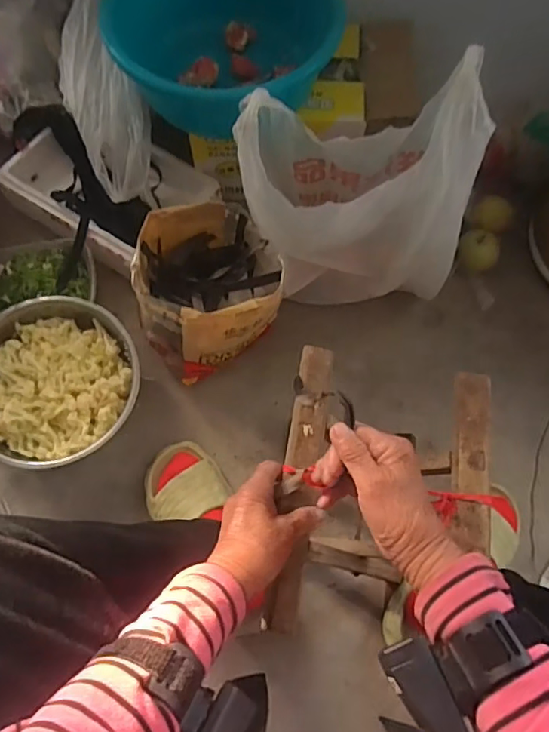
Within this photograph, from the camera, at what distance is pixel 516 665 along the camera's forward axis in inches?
13.07

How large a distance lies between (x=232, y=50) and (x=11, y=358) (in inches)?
22.22

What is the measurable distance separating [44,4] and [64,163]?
25.7 centimetres

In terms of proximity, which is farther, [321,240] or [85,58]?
[85,58]

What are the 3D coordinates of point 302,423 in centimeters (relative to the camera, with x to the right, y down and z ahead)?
(2.7, 5.8, 53.6)

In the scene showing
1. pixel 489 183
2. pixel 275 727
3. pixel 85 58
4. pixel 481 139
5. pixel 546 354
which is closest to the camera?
pixel 481 139

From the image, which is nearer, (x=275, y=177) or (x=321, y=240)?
(x=321, y=240)

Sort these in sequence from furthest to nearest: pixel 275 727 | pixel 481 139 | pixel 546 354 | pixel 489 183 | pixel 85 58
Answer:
pixel 489 183 > pixel 546 354 > pixel 85 58 > pixel 275 727 > pixel 481 139

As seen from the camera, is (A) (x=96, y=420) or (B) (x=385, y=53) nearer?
(A) (x=96, y=420)

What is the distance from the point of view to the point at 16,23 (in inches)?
34.42

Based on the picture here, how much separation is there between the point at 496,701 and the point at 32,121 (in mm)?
986

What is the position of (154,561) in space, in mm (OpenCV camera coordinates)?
(-130, 212, 583)

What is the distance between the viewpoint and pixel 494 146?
94.9cm

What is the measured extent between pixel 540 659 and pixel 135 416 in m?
0.618

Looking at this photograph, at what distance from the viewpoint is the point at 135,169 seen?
777mm

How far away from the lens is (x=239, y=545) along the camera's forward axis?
1.443 ft

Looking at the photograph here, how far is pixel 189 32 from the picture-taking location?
828 millimetres

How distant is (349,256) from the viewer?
0.753m

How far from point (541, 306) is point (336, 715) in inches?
26.66

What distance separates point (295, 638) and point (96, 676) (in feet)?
1.459

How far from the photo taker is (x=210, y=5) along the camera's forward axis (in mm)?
827

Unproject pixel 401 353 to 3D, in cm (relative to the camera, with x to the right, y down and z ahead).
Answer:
(20.7, -2.0, 87.5)

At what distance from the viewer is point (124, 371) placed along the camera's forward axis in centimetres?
77.4
